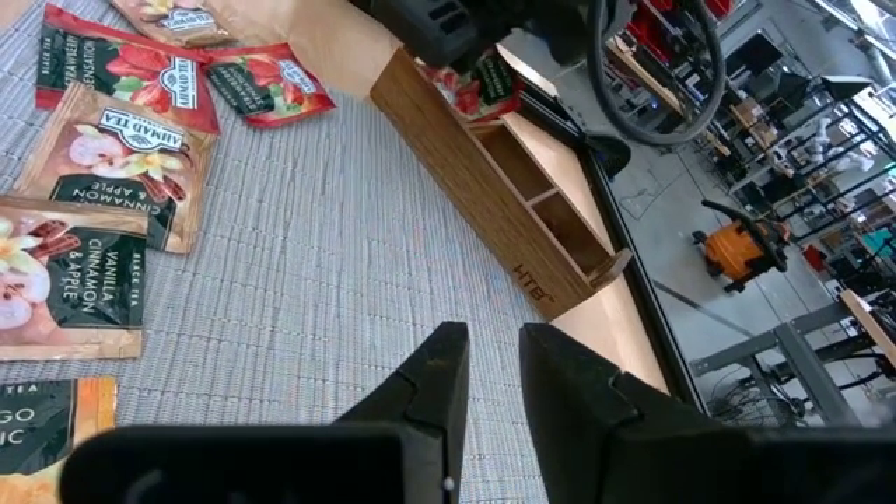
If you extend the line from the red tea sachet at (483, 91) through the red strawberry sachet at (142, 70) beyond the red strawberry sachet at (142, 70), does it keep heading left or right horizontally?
left
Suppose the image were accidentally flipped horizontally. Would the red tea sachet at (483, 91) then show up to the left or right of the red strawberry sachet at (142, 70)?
left
